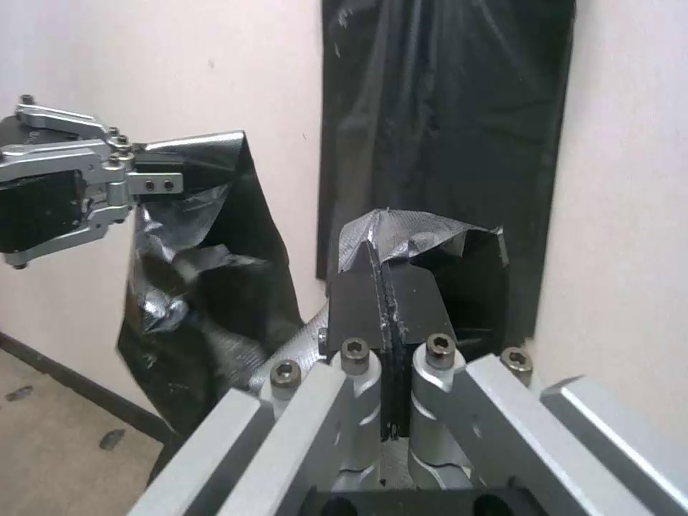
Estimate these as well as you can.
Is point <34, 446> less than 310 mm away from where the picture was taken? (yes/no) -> No
